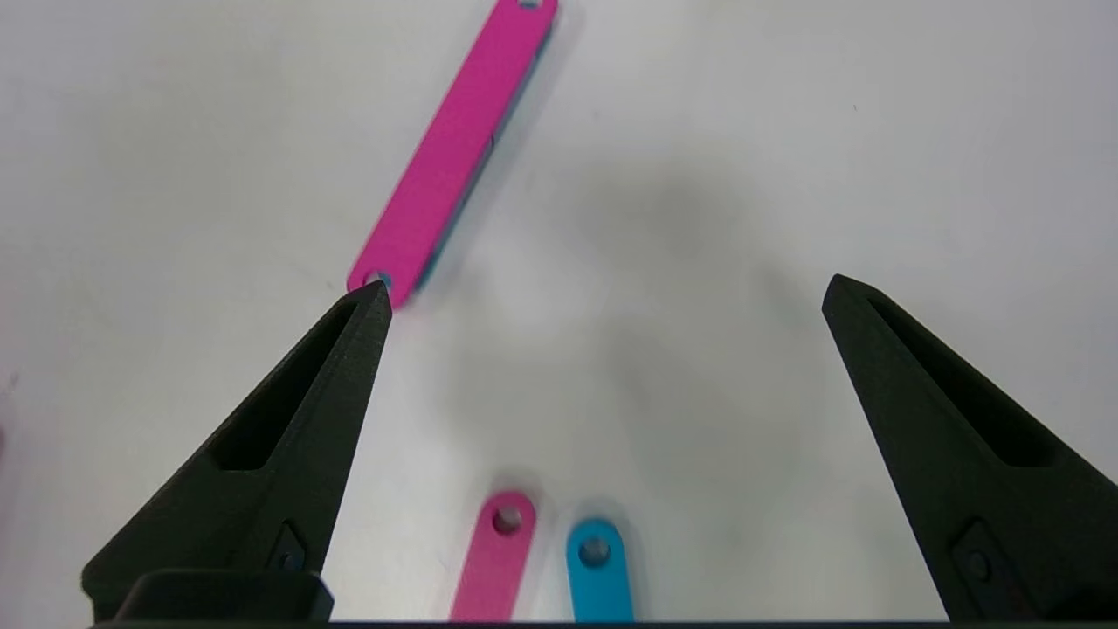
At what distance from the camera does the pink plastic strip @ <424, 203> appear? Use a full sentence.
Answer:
The picture puts the pink plastic strip @ <424, 203> at a depth of 18.2 cm.
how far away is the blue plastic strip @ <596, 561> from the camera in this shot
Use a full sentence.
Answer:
Along the camera's viewing axis, the blue plastic strip @ <596, 561> is 17.5 cm out.
